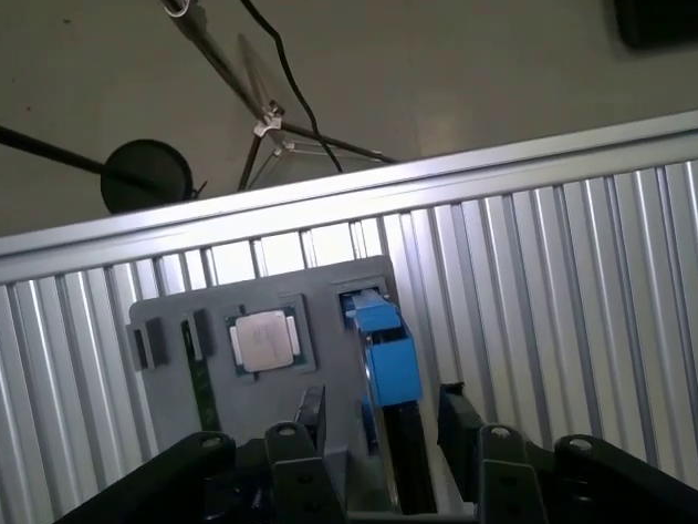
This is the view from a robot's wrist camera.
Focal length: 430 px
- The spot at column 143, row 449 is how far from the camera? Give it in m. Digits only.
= 0.345
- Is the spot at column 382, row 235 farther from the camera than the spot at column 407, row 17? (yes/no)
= No
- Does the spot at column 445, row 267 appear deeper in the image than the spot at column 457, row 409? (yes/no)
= Yes
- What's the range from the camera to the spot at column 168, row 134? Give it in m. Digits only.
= 1.180
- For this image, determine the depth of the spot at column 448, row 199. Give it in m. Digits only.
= 0.336
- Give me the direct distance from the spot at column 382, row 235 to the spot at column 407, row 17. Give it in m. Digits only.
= 1.033
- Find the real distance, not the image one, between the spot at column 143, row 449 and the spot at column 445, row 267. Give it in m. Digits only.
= 0.281
